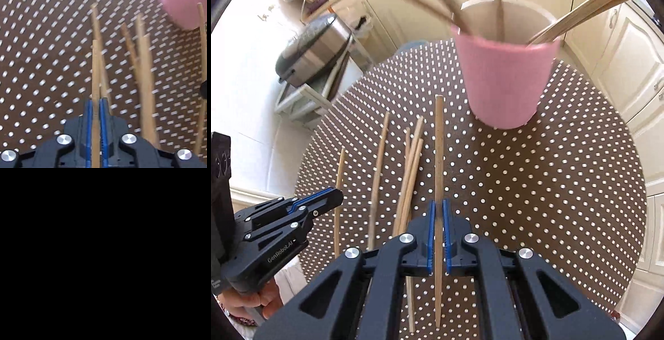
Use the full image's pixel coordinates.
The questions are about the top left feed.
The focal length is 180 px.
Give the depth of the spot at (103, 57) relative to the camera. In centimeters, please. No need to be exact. roughly 18cm
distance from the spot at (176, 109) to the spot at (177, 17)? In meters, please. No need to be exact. roughly 0.12m
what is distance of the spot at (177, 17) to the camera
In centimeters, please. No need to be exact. roughly 22cm
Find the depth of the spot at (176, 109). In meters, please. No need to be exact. roughly 0.20m
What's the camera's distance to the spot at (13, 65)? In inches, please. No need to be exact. roughly 6in
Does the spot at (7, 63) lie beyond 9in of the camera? no
